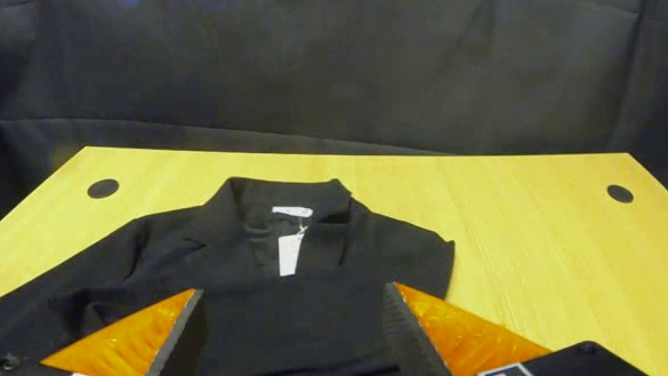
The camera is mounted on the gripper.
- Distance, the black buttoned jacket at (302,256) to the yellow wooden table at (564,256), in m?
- approx. 0.330 metres
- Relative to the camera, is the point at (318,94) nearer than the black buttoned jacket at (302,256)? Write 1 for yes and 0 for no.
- 0
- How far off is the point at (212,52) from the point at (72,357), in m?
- approx. 0.722 metres
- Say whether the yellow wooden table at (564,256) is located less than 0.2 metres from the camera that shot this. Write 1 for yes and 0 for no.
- 0
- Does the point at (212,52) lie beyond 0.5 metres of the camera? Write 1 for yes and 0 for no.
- 1
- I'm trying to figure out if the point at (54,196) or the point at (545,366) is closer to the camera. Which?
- the point at (545,366)
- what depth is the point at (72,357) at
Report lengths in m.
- approx. 0.080 metres
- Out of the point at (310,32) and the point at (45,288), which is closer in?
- the point at (45,288)
